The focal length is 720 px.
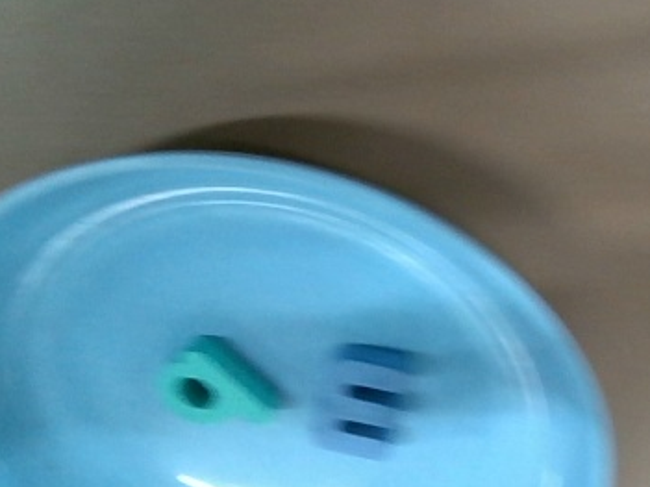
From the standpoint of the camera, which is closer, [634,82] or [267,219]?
[634,82]

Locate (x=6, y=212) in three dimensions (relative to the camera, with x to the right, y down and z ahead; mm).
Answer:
(-73, -7, 176)

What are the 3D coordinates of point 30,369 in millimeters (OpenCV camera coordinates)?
(-86, 37, 220)

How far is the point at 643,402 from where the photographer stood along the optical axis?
197 millimetres

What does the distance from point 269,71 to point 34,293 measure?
0.090 m

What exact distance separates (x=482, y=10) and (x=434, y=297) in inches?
2.80

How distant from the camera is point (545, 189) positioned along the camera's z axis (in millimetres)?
172

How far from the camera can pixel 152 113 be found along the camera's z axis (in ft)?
0.601

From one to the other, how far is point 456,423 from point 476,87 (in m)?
0.099

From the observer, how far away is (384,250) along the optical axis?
0.180m

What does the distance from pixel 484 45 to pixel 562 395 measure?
9.1 cm

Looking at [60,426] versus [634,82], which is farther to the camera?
[60,426]

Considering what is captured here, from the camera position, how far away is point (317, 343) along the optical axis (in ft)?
0.664

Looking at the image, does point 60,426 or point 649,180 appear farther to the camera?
point 60,426

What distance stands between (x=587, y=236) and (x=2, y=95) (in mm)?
149

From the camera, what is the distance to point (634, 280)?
0.179m

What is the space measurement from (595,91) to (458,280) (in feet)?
0.180

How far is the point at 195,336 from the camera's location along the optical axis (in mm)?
209

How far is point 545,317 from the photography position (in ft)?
0.531

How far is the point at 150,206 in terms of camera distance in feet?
0.604

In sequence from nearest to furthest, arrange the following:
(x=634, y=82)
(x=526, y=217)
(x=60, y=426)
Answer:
1. (x=634, y=82)
2. (x=526, y=217)
3. (x=60, y=426)

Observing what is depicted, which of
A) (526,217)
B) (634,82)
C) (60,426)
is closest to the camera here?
(634,82)

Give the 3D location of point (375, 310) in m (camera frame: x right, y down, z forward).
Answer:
(0.014, 0.018, 0.192)
